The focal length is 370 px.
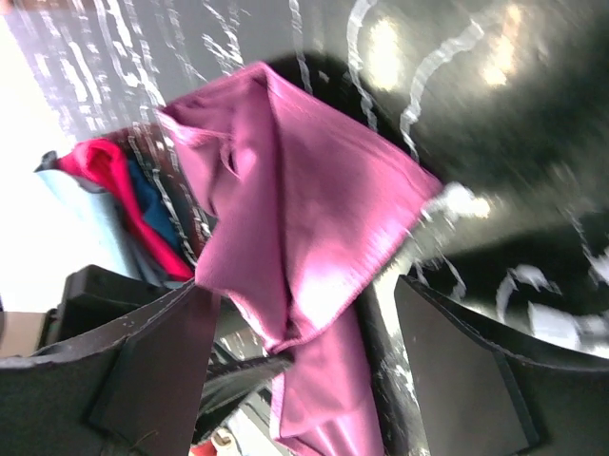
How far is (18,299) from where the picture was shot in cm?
66.1

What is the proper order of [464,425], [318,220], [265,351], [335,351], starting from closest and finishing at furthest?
[464,425], [318,220], [335,351], [265,351]

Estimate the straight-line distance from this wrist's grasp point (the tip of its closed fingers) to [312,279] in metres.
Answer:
0.014

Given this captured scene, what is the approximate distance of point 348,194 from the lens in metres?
0.137

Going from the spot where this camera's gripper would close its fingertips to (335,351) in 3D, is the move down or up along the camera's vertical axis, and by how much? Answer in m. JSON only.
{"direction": "down", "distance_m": 0.043}

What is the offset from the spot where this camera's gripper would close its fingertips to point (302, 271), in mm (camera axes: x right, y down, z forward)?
(-1, -2, 15)

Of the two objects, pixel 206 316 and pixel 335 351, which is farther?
pixel 335 351

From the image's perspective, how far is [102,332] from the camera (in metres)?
0.086

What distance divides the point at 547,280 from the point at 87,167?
35.3 cm

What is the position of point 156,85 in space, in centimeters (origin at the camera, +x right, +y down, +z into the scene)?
(-9.7, -9.3, 23.5)

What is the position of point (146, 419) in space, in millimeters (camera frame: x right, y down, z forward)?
(-37, 43, 84)

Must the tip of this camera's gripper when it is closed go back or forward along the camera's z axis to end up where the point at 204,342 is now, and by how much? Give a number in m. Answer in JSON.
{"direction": "back", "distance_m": 0.020}

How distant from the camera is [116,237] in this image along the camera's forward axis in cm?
32.9

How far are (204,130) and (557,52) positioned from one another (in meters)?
0.131

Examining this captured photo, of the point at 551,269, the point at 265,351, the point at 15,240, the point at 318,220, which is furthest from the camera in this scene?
the point at 15,240

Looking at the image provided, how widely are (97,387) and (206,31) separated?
157mm

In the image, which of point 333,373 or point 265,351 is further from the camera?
point 265,351

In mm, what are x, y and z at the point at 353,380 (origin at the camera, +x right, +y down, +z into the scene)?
(24, 78, 196)

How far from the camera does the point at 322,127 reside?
0.438ft

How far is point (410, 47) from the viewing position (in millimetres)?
102

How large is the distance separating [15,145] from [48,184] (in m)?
0.212

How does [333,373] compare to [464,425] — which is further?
[333,373]

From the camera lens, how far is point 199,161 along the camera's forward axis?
0.181m

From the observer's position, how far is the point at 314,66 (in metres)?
0.130

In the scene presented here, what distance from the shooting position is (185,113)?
0.556ft

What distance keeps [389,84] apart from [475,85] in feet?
0.087

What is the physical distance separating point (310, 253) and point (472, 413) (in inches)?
3.63
